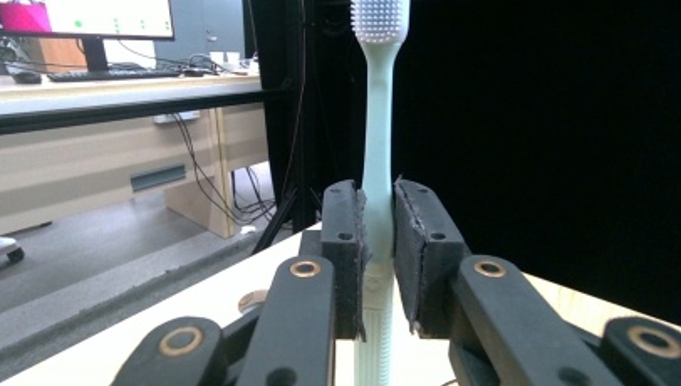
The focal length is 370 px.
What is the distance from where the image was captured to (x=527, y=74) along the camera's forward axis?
31.06 inches

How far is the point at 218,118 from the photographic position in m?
1.484

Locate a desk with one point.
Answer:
[86,91]

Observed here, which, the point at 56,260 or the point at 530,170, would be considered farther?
the point at 56,260

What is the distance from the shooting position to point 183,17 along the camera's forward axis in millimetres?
2684

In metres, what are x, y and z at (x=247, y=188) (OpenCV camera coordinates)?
(-0.494, -0.022, 1.934)

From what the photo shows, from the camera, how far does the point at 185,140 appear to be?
1405mm

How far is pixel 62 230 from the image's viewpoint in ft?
5.520

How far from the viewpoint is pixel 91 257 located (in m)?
1.471

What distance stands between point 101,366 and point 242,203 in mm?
1608

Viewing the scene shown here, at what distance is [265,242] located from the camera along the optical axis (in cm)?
144.4

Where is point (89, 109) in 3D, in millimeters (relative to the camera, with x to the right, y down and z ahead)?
(-619, -205, 889)

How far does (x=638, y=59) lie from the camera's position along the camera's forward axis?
664 mm

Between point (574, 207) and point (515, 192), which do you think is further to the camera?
point (515, 192)

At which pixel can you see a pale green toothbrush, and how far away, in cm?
(378,158), 10.5 cm

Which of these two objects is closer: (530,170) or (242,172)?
(530,170)

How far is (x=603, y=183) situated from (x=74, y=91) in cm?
140.9

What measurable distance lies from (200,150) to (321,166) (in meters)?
0.497

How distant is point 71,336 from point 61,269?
43.6cm
